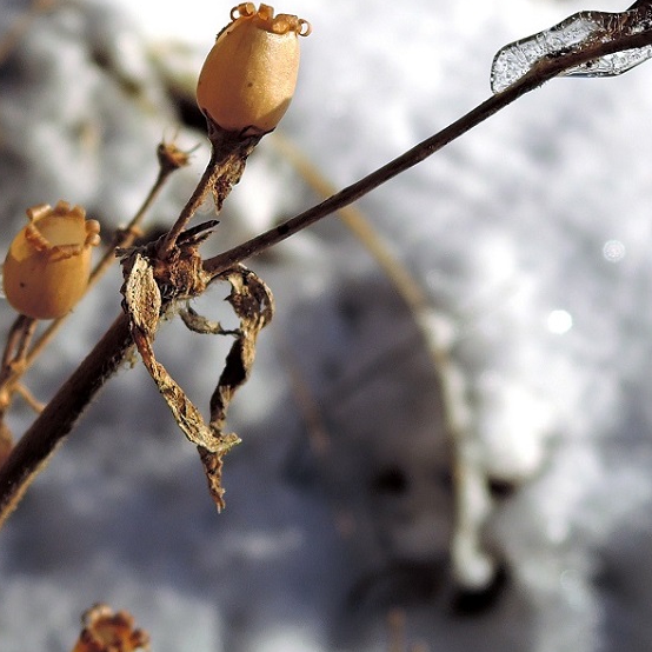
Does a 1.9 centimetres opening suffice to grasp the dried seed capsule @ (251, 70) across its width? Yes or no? Yes
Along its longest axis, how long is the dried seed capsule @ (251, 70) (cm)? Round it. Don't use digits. One centimetre
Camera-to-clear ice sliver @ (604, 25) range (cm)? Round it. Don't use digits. Thirteen centimetres
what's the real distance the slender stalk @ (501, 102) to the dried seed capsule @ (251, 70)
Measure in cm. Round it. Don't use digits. Two centimetres
